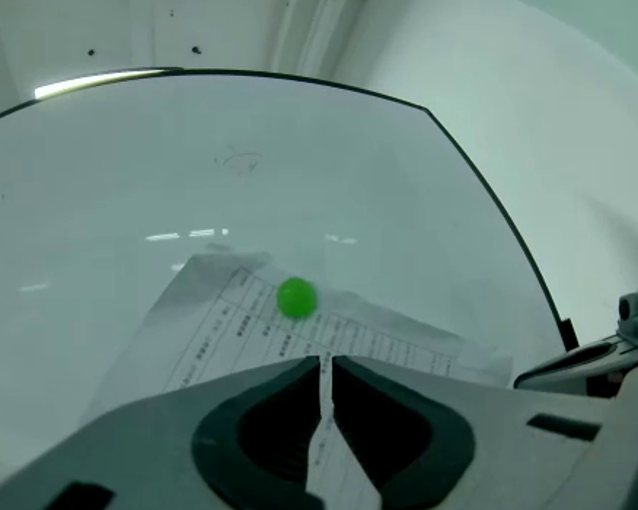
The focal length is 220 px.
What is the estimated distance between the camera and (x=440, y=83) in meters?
0.91

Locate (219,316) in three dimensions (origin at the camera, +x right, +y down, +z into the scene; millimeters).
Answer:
(-72, 45, 148)

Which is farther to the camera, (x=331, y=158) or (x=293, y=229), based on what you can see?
(x=331, y=158)

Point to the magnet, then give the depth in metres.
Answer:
[294, 300], 0.164 metres

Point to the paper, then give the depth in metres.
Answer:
[223,315], 0.150 metres

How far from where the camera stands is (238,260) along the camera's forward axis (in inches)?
6.79

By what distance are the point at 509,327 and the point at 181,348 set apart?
13.52 inches

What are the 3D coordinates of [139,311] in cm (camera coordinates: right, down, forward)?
(-13.1, 4.1, 13.3)

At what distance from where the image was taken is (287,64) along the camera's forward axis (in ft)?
5.03

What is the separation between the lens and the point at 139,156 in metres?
0.19

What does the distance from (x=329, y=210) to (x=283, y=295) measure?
0.338 feet

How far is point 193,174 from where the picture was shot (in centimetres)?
19.9

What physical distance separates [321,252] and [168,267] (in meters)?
0.13

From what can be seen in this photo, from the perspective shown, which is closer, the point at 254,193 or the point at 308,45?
the point at 254,193

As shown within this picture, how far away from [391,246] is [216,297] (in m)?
0.17

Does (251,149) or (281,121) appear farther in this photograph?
(281,121)

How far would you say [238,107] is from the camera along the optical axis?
10.64 inches

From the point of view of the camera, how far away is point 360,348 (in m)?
0.16

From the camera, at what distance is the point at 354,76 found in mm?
1487
